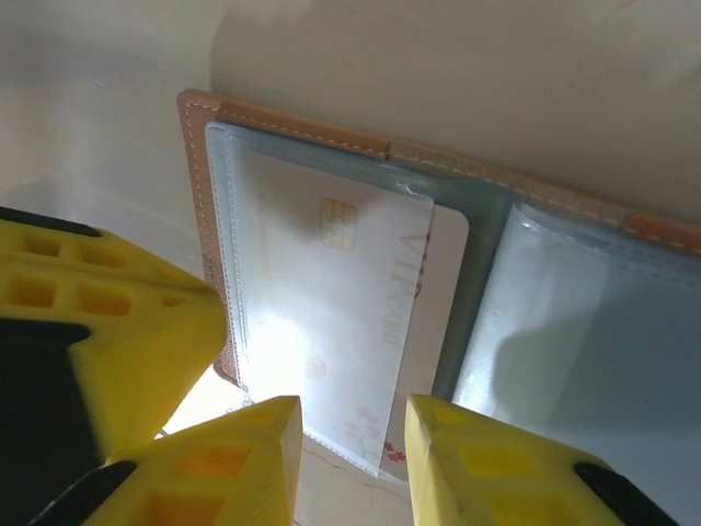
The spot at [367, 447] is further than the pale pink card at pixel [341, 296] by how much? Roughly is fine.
1 inch
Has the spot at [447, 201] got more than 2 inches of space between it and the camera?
yes
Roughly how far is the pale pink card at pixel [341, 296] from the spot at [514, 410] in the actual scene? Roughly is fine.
2 inches
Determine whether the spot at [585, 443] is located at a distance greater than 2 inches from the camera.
yes
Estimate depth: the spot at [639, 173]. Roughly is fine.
3 inches
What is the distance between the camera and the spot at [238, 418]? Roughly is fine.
3 inches
